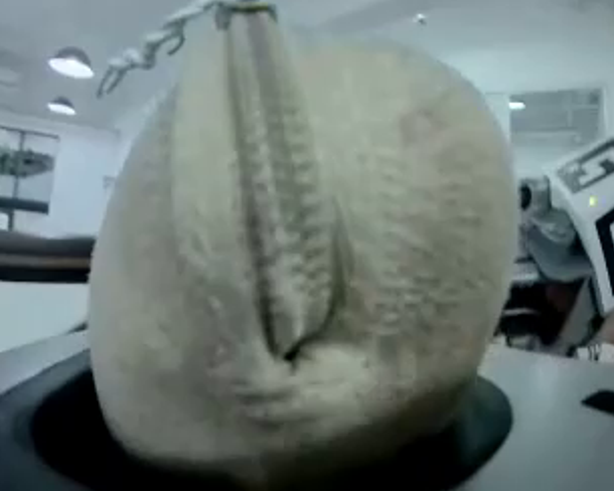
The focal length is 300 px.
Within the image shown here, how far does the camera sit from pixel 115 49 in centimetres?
338.5

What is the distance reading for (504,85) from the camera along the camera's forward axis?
2.420 meters

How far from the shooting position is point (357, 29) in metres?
1.470

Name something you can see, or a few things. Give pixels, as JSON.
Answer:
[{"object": "zipper", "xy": [264, 186]}, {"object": "glasses case", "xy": [298, 244]}]

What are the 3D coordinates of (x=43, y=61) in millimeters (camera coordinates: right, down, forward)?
(-4353, -2920, 3251)

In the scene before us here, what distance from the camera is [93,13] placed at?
2.519 metres

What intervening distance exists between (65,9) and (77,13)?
173 mm

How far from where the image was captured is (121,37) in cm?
312.0

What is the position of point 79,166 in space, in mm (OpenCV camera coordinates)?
(-4316, -1363, 4658)

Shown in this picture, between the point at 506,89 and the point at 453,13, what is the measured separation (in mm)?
986

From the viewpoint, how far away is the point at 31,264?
35.0 cm

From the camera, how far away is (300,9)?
1533 millimetres

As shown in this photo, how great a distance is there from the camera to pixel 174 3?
266.3 cm
